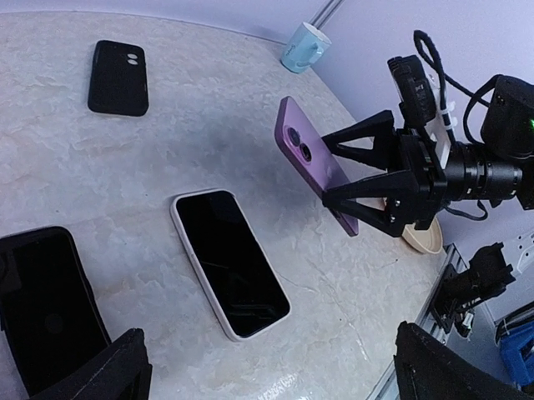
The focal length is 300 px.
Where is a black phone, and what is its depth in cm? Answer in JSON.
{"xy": [247, 297], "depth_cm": 26.0}
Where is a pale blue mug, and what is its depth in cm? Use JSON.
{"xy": [309, 43], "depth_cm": 58.2}
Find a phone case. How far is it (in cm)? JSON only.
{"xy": [118, 87], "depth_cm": 31.4}
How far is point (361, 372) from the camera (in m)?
0.29
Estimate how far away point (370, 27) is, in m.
0.69
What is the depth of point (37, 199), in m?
0.20
